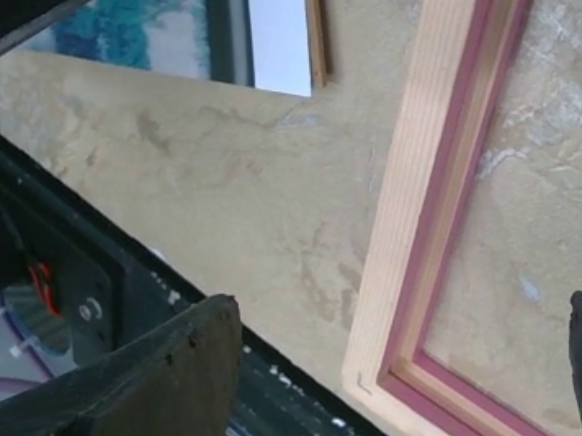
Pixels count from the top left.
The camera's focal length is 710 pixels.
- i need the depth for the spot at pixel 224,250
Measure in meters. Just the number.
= 0.326
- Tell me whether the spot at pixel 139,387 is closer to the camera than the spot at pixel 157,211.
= yes
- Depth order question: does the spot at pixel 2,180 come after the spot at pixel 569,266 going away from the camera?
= yes
